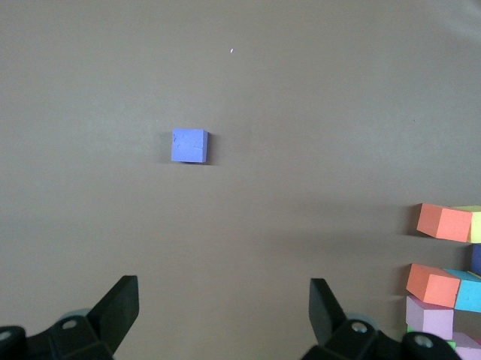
[request] Where do I need to move, side to side and up and down, to be pointing at the blue block at pixel (189,142)? (Unit: centimeters) Round it.
[reply] 9 to the left, 11 up
[request] how far ahead of the gripper tips is the blue block at pixel (189,142) along its axis
(Unit: centimeters) Round it. Number only.
[reply] 39
